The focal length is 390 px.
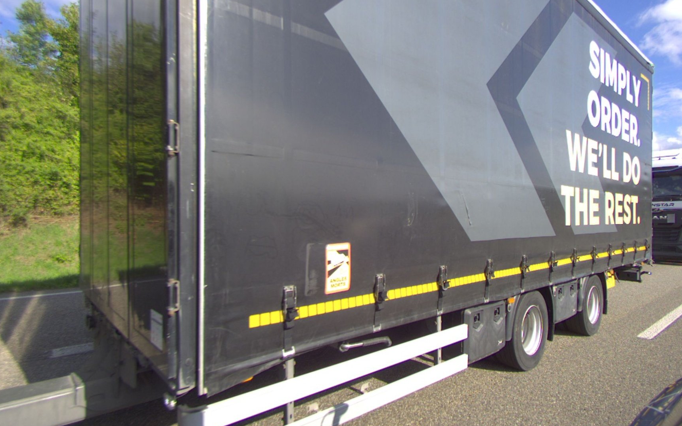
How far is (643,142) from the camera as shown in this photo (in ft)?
19.5

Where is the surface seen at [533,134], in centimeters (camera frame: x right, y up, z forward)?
(175, 69, 357)

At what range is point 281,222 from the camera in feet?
5.95

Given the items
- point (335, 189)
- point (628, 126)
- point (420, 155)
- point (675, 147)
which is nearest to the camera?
point (335, 189)

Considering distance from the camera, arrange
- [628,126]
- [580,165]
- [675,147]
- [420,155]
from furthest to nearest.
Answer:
[675,147]
[628,126]
[580,165]
[420,155]

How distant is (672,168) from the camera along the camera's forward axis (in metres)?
13.1

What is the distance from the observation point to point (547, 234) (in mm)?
3712

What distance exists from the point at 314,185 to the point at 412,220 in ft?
2.93

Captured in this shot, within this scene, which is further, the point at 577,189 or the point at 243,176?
the point at 577,189

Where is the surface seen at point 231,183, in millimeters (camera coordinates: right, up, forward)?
(-435, 114, 1561)

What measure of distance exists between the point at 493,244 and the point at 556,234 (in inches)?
46.8

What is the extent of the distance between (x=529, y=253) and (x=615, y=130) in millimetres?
2885

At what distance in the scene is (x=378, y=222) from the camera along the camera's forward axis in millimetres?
2295

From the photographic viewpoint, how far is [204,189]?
1.63 metres

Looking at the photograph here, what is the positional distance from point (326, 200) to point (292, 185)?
206 millimetres

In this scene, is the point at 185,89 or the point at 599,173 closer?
the point at 185,89

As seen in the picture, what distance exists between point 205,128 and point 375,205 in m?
1.10

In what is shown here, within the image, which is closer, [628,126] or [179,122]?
[179,122]

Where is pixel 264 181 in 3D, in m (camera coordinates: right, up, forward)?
(-0.36, 0.14, 1.86)

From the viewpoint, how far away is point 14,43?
1664mm

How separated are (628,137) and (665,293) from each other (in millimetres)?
4124

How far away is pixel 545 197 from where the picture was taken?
12.5ft

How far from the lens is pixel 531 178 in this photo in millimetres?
3470
